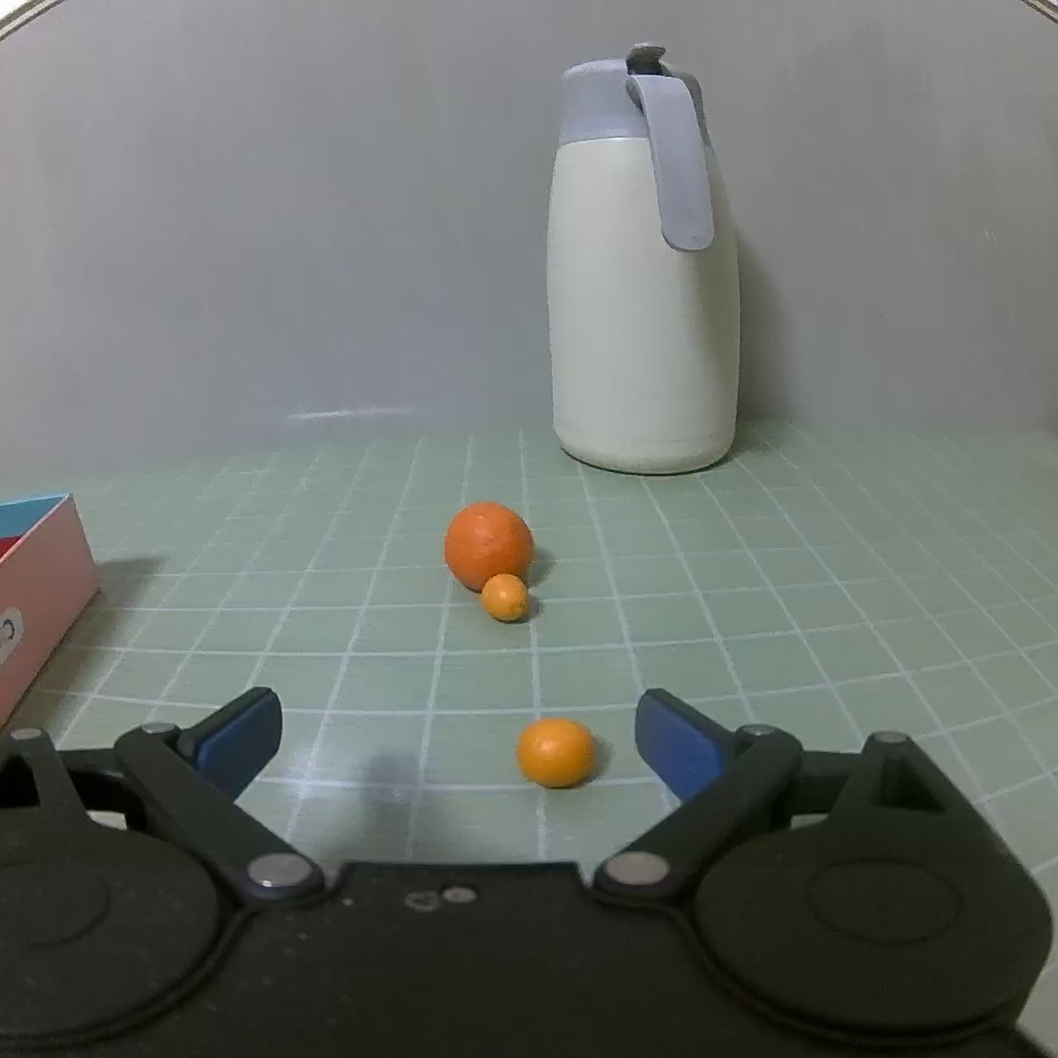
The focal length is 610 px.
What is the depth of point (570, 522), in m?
0.328
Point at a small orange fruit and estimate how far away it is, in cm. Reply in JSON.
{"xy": [555, 751], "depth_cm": 16.8}
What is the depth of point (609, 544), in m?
0.305
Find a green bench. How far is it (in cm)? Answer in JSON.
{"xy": [842, 570], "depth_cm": 25.9}
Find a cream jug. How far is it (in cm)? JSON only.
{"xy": [643, 269], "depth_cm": 30.9}
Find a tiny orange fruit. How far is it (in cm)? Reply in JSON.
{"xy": [504, 596], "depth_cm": 24.6}
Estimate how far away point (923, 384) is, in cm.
43.3
